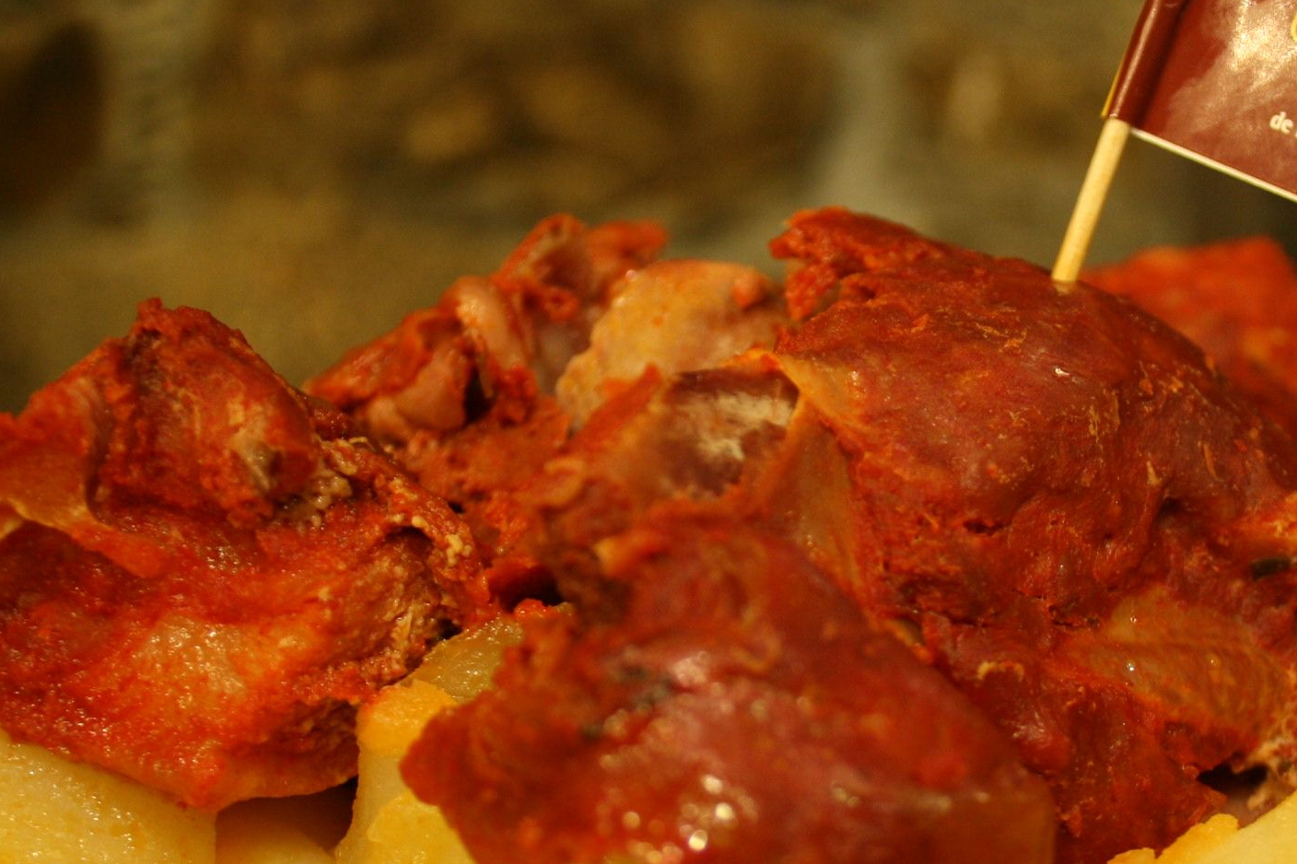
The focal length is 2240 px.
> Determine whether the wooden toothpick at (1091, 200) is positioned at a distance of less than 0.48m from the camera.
yes
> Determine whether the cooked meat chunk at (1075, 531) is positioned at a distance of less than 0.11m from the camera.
no
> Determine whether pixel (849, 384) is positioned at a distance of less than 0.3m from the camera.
yes
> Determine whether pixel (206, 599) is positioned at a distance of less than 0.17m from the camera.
no
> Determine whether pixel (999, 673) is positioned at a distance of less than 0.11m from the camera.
no
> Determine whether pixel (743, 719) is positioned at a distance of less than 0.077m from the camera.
no
